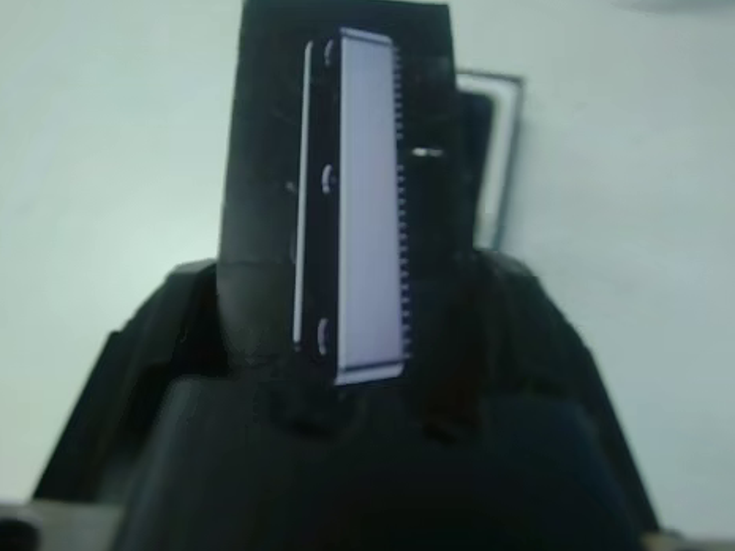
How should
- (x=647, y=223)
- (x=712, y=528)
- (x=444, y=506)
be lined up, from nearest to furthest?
(x=444, y=506)
(x=712, y=528)
(x=647, y=223)

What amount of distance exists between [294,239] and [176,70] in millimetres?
211

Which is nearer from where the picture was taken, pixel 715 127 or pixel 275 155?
pixel 275 155

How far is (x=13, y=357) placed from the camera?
0.678ft

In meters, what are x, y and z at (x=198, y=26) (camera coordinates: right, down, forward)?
(-0.096, -0.141, 0.268)

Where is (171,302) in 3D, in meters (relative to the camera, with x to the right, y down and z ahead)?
(-0.037, 0.005, 0.087)

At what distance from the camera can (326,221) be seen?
0.100m

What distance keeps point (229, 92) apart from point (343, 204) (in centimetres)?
18.4

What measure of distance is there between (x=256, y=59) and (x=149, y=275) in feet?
0.459

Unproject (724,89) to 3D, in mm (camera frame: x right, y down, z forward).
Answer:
(173, -90, 238)

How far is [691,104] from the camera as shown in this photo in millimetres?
236

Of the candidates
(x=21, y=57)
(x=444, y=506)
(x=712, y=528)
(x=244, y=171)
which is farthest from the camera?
(x=21, y=57)

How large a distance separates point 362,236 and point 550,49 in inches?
8.21

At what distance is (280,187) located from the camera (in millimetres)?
103

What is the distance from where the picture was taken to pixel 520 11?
0.857ft

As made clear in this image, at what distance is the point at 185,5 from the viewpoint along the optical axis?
274 millimetres

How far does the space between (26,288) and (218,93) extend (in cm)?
13.8

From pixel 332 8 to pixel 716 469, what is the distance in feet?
0.689

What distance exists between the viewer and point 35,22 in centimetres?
27.5

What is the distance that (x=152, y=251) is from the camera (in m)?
0.222

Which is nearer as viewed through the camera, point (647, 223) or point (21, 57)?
point (647, 223)

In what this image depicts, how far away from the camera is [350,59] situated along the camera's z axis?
0.115 metres

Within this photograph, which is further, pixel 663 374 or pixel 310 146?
pixel 663 374
